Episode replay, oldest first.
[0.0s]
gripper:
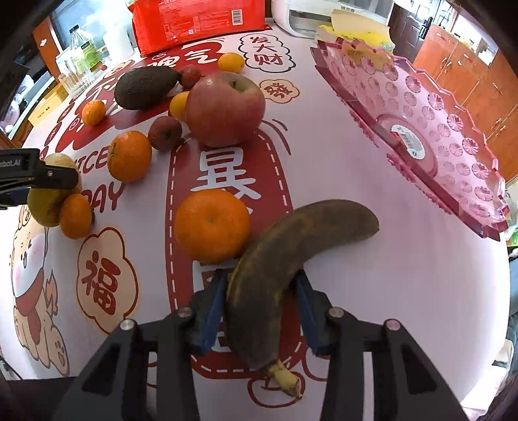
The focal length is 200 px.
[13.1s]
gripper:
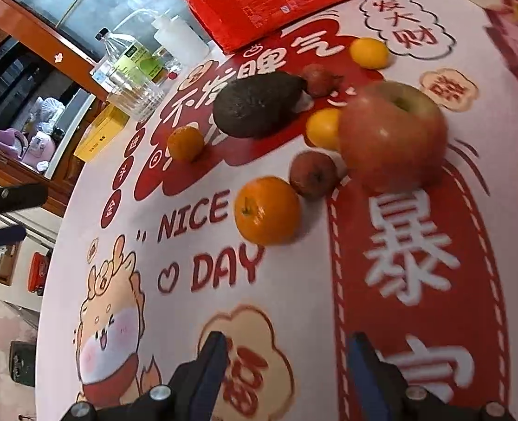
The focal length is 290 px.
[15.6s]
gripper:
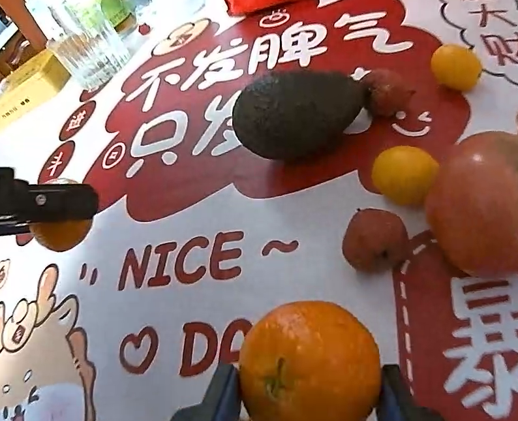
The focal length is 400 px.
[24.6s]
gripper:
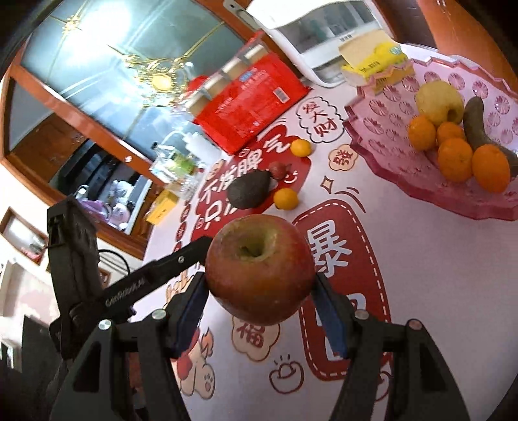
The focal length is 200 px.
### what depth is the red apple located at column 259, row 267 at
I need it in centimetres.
The distance between the lens and the red apple located at column 259, row 267 is 9.3 cm.

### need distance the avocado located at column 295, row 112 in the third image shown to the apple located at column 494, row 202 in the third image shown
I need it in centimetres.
Between the avocado located at column 295, row 112 in the third image shown and the apple located at column 494, row 202 in the third image shown, the distance is 12.2 cm.

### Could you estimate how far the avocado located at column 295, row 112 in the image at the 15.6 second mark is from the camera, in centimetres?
The avocado located at column 295, row 112 in the image at the 15.6 second mark lies at roughly 22.2 cm from the camera.

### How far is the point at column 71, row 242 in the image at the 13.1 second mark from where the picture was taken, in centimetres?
The camera depth at the point at column 71, row 242 in the image at the 13.1 second mark is 46.0 cm.

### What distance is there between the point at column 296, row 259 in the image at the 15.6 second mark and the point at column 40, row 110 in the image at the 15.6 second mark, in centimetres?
In the real scene, the point at column 296, row 259 in the image at the 15.6 second mark and the point at column 40, row 110 in the image at the 15.6 second mark are separated by 49.4 cm, point to point.

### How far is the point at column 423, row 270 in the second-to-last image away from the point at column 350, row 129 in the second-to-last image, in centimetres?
Taking depth into account, the point at column 423, row 270 in the second-to-last image and the point at column 350, row 129 in the second-to-last image are 11.3 cm apart.

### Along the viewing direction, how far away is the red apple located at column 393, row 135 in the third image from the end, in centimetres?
Looking through the camera, the red apple located at column 393, row 135 in the third image from the end is about 12.6 cm away.

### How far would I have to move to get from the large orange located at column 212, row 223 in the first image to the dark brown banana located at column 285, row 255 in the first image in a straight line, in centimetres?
The actual distance between the large orange located at column 212, row 223 in the first image and the dark brown banana located at column 285, row 255 in the first image is close to 4.3 cm.

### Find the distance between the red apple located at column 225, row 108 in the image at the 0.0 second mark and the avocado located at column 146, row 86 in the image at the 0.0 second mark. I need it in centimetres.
The red apple located at column 225, row 108 in the image at the 0.0 second mark and the avocado located at column 146, row 86 in the image at the 0.0 second mark are 13.0 cm apart.

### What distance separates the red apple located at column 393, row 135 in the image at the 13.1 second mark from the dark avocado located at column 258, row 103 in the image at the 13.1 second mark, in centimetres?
The actual distance between the red apple located at column 393, row 135 in the image at the 13.1 second mark and the dark avocado located at column 258, row 103 in the image at the 13.1 second mark is close to 12.7 cm.

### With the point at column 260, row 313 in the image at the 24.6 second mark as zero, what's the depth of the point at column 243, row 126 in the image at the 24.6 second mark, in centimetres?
Along the viewing axis, the point at column 243, row 126 in the image at the 24.6 second mark lies beyond the point at column 260, row 313 in the image at the 24.6 second mark by 36.8 cm.

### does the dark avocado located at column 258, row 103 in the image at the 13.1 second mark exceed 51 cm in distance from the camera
No

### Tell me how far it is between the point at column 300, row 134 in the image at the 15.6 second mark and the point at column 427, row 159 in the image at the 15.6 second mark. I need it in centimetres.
The Euclidean distance from the point at column 300, row 134 in the image at the 15.6 second mark to the point at column 427, row 159 in the image at the 15.6 second mark measures 7.3 cm.

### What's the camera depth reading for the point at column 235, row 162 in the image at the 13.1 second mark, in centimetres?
From the look of it, the point at column 235, row 162 in the image at the 13.1 second mark is 26.2 cm from the camera.

